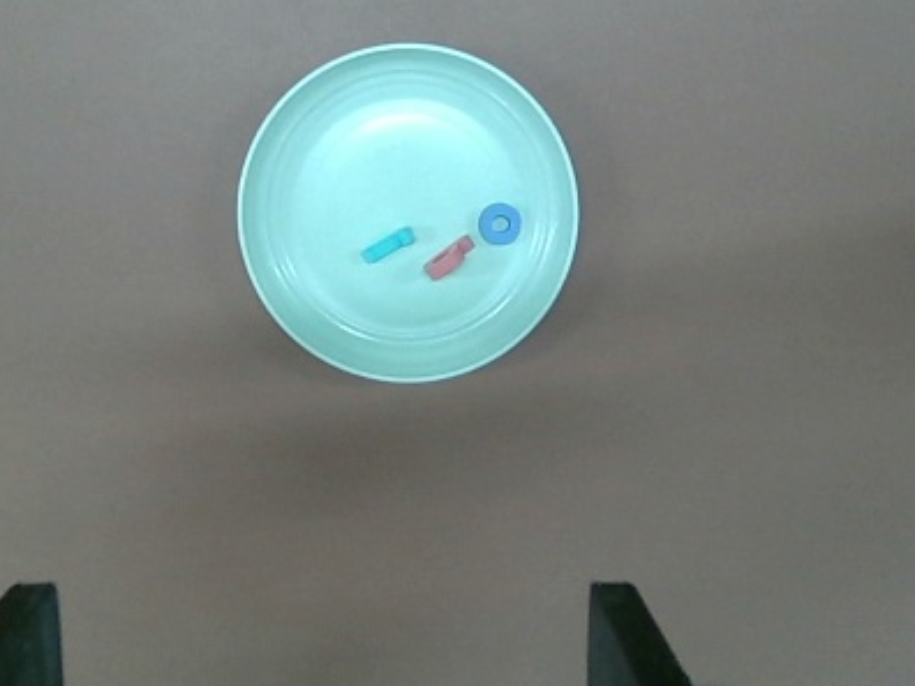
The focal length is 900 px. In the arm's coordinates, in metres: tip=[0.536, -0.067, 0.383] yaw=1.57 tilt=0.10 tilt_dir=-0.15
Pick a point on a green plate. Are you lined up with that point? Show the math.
Green plate: at (377, 128)
Spot straight below the gripper: (376, 247)
Gap right in the image ≈ 0.002 m
Gap up in the image ≈ 0.071 m
Image right, in the arm's axes = (cos(yaw), sin(yaw)) = (cos(1.57), sin(1.57)) = (0.001, 1.000)
Image up, in the arm's axes = (-sin(yaw), cos(yaw)) = (-1.000, 0.001)
Move = gap right × image right + gap up × image up = 0.002 × (0.001, 1.000) + 0.071 × (-1.000, 0.001) = (-0.071, 0.002) m
New position = tip + move = (0.536, -0.067) + (-0.071, 0.002) = (0.465, -0.065) m
Distance to move = √((-0.071)² + 0.002²) = 0.071 m
Lined up (within 0.02 m)? 0.071 ≥ 0.02, so no
